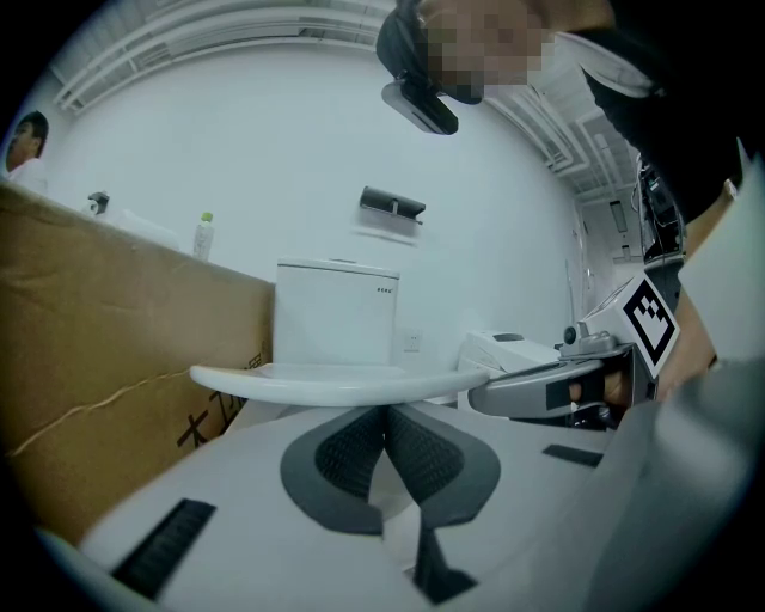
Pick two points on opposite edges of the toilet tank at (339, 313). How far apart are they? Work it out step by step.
Real size ≈ 33.9 cm
Edges: (275, 310), (395, 316)
Apparent size = √((395 − 275)² + (316 − 310)²) = 120 px
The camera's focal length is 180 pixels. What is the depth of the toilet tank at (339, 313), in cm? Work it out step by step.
Depth = focal length × real size / apparent size = 180 × 33.9 / 120 = 50.9 cm
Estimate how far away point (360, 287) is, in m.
0.50
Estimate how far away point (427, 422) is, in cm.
6.9
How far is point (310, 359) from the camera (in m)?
0.47
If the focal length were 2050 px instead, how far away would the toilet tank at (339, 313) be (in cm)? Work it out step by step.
Depth = focal length × real size / apparent size = 2050 × 33.9 / 120 = 579.1 cm
